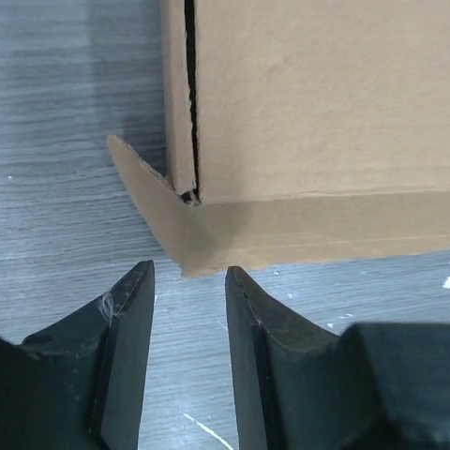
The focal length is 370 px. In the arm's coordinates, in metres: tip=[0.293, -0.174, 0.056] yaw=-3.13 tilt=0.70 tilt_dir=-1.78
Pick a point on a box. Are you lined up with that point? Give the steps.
Box: pixel (329, 121)
Going straight down, the gripper lands at: (176, 250)
Gap right in the picture ≈ 0.045 m
Gap up in the picture ≈ 0.057 m
Picture right, in the arm's axes = (cos(yaw), sin(yaw)) = (cos(-3.13), sin(-3.13)) = (-1.000, -0.012)
Picture up, in the arm's axes = (-sin(yaw), cos(yaw)) = (0.012, -1.000)
Move = gap right × picture right + gap up × picture up = 0.045 × (-1.000, -0.012) + 0.057 × (0.012, -1.000) = (-0.044, -0.058) m
Target = tip + move = (0.293, -0.174) + (-0.044, -0.058) = (0.249, -0.232) m
Length of the move = √((-0.044)² + (-0.058)²) = 0.073 m
Lined up (within 0.02 m)? 0.073 ≥ 0.02, so no
